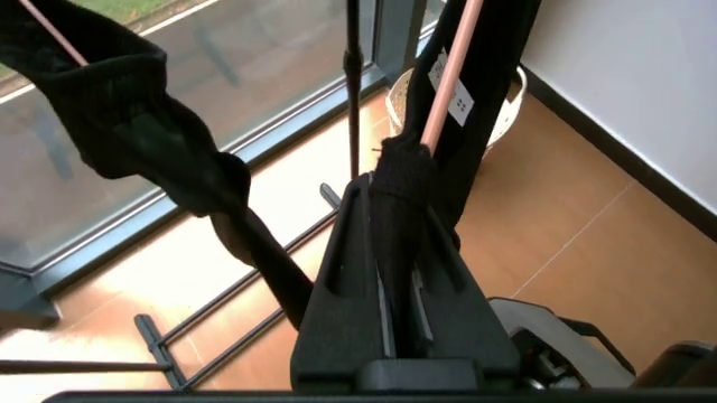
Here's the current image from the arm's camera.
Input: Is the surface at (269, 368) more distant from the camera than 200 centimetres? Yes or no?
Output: No
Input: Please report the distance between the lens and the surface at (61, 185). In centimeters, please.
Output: 107.4 centimetres
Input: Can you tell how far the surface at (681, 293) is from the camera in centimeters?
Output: 117.4 centimetres
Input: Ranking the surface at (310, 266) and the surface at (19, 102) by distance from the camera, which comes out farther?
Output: The surface at (310, 266)
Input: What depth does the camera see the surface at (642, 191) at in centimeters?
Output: 134.6 centimetres
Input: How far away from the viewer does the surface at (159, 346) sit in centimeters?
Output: 114.9 centimetres
